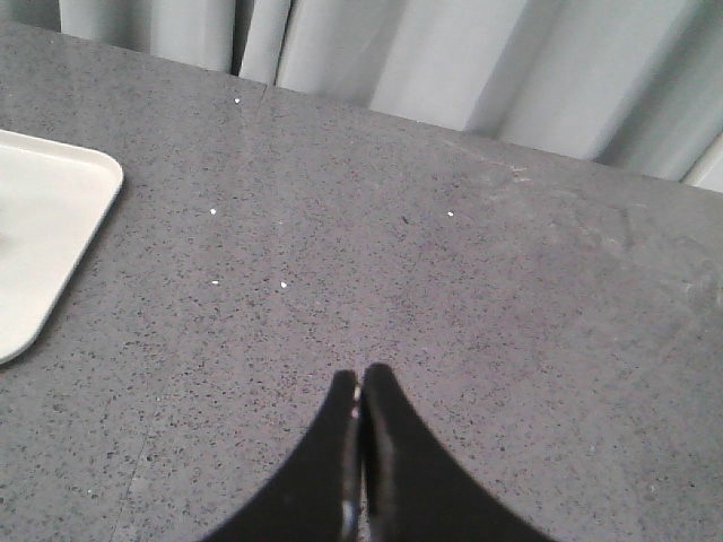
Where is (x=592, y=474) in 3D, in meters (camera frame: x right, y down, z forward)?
(0.166, 0.154, 0.397)

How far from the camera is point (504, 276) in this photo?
0.52m

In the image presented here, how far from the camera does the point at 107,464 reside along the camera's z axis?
0.33 meters

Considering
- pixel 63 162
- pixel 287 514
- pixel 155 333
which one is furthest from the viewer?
pixel 63 162

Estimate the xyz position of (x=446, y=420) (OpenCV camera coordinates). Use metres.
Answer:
(0.063, 0.117, 0.400)

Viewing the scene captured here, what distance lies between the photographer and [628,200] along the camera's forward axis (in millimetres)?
669

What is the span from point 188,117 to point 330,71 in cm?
18.3

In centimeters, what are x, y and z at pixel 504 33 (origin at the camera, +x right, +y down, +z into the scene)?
(15.8, -24.2, 60.4)

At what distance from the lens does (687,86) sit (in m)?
0.67

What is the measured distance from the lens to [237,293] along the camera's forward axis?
0.43 meters

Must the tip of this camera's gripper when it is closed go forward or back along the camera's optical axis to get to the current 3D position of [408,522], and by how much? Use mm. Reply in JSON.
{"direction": "back", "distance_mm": 54}

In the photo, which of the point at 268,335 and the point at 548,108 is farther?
the point at 548,108

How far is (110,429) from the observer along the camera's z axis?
33.9cm

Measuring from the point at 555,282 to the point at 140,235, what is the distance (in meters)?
0.37

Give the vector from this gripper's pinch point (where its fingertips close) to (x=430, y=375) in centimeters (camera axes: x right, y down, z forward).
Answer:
(5.2, 5.7, 30.7)

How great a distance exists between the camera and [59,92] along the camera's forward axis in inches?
21.64

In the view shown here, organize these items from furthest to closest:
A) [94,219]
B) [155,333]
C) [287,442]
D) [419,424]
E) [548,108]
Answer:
1. [548,108]
2. [94,219]
3. [155,333]
4. [287,442]
5. [419,424]

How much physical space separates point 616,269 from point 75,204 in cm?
50.7

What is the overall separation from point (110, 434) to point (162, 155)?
27.6cm

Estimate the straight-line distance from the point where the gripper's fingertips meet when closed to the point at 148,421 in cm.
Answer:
27.5

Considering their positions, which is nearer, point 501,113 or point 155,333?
point 155,333

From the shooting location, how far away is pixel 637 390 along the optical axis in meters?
0.46

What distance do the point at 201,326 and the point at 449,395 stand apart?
18.9 cm

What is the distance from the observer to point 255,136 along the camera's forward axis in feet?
1.90

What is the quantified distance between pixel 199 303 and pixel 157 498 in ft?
0.47

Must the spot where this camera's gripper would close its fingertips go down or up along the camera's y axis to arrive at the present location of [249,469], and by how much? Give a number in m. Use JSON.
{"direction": "down", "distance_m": 0.098}

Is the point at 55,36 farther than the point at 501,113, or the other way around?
the point at 501,113
